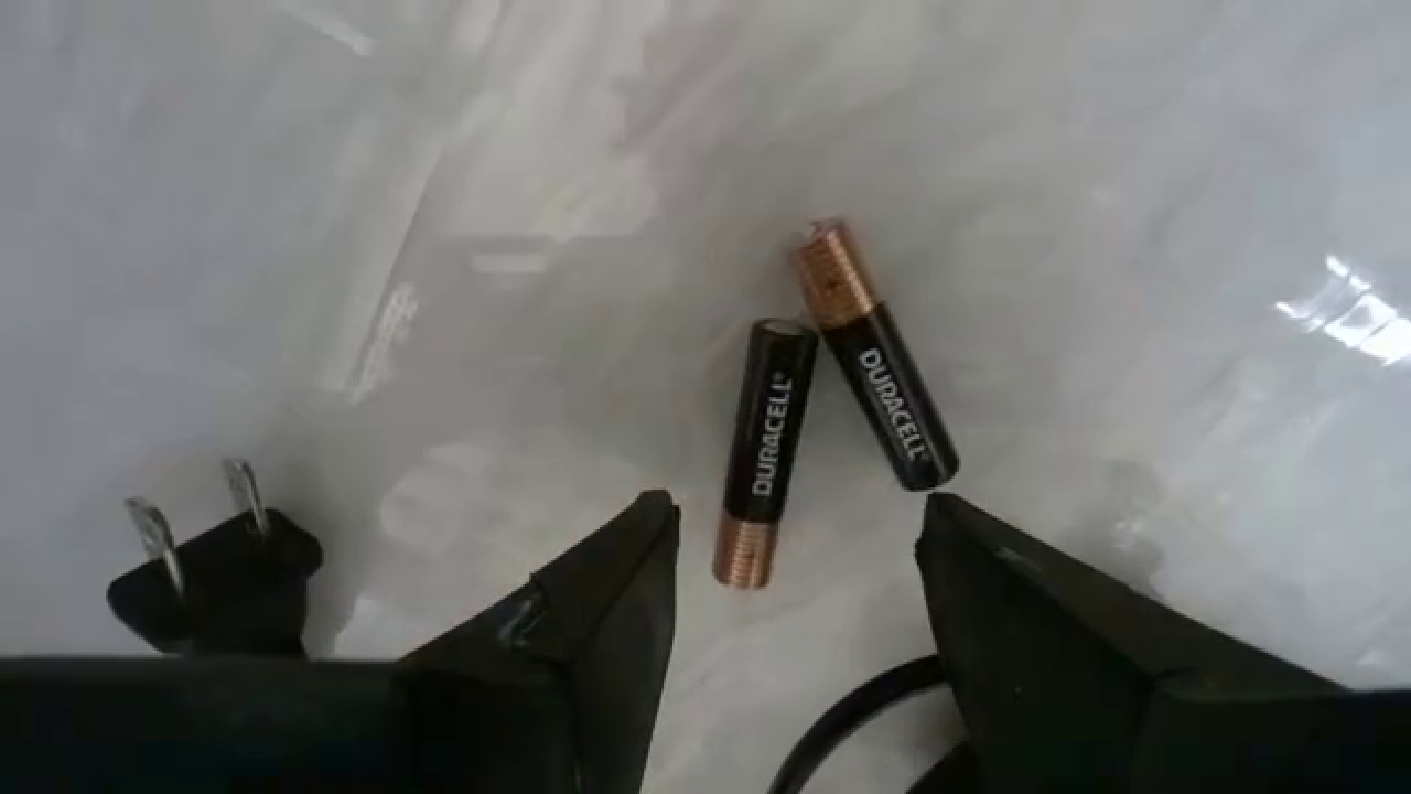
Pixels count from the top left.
How wide is the dark battery at <781, 353> where the fingers would close on it?
~10 mm
How far apart are the black two-pronged plug at <212, 603> and the dark battery at <781, 353> in real space, point to point?
~106 mm
How big is the dark battery at <781, 353> along its longest side?
~47 mm
How far is the dark battery at <781, 353> from me, looking through this camera?
~112 mm
